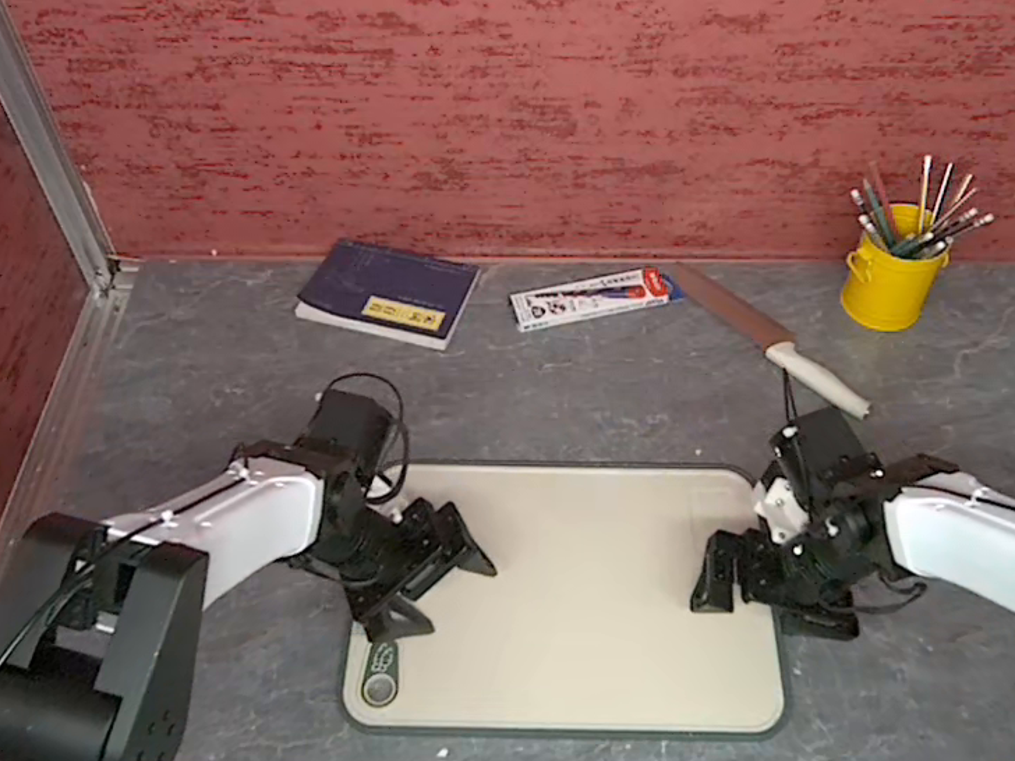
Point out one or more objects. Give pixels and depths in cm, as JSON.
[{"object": "yellow pen cup", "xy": [883, 287], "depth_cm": 113.3}, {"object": "pens in cup", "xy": [939, 222], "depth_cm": 111.2}, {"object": "white toothpaste box", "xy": [543, 308], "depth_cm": 117.3}, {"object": "dark blue notebook", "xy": [413, 300], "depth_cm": 118.2}]
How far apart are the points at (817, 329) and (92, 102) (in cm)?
84.9
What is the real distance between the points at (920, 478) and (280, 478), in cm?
43.1
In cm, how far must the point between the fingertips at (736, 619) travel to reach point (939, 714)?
19.1
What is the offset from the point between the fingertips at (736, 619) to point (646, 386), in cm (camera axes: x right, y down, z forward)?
-6.2, -20.8, 19.7
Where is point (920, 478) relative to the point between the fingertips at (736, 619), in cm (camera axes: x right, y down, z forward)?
7.9, -15.7, -23.7
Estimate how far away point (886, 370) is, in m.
1.14
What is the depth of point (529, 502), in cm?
103.1
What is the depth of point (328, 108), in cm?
109.5
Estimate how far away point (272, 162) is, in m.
1.16
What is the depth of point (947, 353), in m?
1.16
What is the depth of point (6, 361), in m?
1.07
